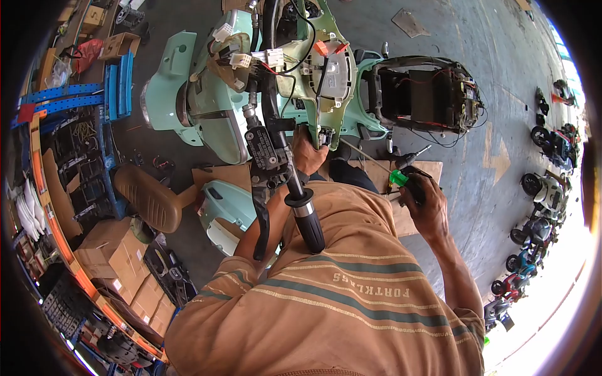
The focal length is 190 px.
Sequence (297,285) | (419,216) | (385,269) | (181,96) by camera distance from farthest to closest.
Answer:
(181,96), (419,216), (385,269), (297,285)

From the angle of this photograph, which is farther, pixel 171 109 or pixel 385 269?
pixel 171 109

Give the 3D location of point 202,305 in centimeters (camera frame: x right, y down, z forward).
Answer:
(-12.3, 14.7, 18.2)

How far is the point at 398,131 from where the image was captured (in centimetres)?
133.5

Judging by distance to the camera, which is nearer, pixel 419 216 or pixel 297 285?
pixel 297 285

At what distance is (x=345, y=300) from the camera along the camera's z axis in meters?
0.197

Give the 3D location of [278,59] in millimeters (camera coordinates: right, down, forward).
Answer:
(-33, -183, 234)

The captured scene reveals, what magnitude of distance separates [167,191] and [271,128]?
101.4cm

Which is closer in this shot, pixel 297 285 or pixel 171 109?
pixel 297 285

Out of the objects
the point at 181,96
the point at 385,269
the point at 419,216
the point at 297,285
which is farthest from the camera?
the point at 181,96

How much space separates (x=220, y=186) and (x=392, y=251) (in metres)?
1.237

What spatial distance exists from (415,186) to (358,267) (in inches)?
7.78

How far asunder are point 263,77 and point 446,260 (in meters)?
0.457

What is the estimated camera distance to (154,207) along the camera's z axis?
90.5 cm

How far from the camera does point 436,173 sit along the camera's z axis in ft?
4.730

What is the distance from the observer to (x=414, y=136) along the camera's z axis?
1340 millimetres

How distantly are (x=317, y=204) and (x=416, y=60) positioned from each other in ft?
2.538

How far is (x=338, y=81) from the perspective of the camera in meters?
0.394

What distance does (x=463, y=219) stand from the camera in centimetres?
178.8

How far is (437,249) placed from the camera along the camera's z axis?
0.286 meters

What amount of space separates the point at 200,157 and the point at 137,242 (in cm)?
111.1

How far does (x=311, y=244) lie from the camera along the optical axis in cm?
31.8

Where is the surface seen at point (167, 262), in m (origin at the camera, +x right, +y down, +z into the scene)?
(-1.468, 0.828, 1.626)
